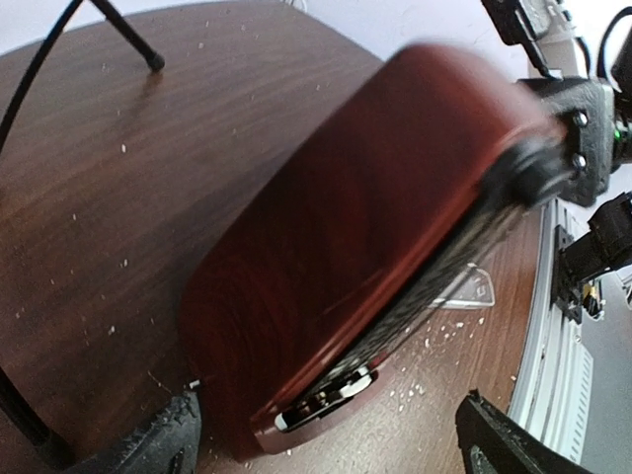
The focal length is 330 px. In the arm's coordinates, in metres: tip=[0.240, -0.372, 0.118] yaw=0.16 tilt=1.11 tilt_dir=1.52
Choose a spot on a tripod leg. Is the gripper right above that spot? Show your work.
Tripod leg: pixel (154, 59)
Going straight down, the gripper lands at: (290, 426)
Offset right in the picture ≈ -0.174 m
Offset up in the picture ≈ 0.322 m
Picture right, in the arm's axes = (cos(yaw), sin(yaw)) = (cos(0.16), sin(0.16)) = (0.987, 0.159)
Picture up, in the arm's axes = (-sin(yaw), cos(yaw)) = (-0.159, 0.987)
Move = offset right × picture right + offset up × picture up = -0.174 × (0.987, 0.159) + 0.322 × (-0.159, 0.987) = (-0.223, 0.290) m
Goal = tip + move = (0.240, -0.372) + (-0.223, 0.290) = (0.017, -0.082) m
Distance to move = √((-0.223)² + 0.290²) = 0.366 m
Lined up (within 0.02 m)? 0.366 ≥ 0.02, so no
